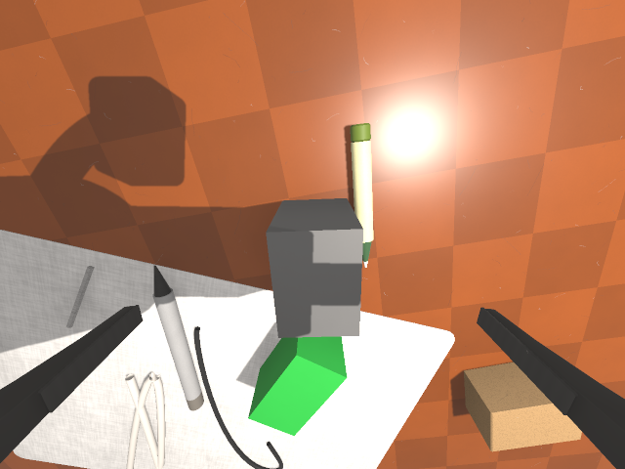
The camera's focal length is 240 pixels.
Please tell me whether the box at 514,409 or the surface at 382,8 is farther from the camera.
That's the box at 514,409.
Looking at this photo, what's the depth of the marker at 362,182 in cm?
Looks like 14.8 centimeters.
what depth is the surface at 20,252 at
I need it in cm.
Looks like 17.9 centimeters.
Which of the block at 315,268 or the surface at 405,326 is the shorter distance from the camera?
Should be the block at 315,268.
